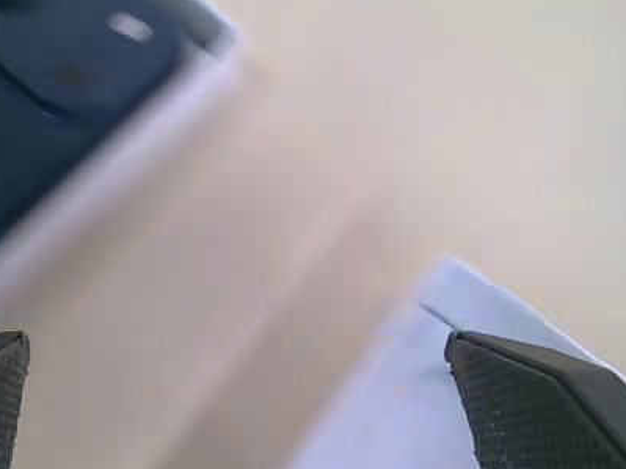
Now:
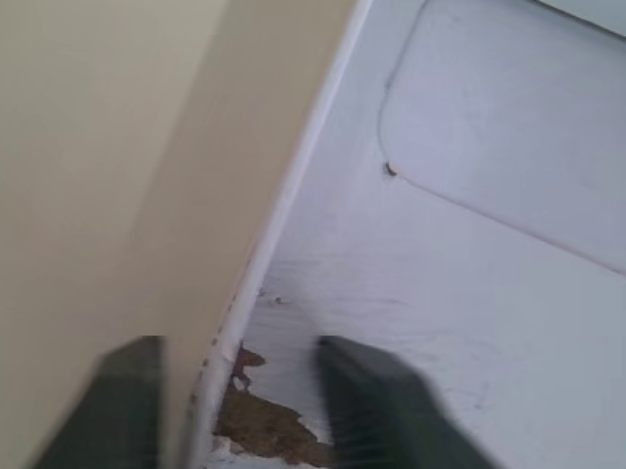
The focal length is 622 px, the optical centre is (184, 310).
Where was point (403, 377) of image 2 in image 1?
on the gripper
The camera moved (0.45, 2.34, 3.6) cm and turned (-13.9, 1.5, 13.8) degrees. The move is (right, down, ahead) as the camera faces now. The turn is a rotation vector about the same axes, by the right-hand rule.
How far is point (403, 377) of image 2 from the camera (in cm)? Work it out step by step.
In image 1: it moves with the camera, so can't triangulate
Depth by eye ≈ 8.1 cm
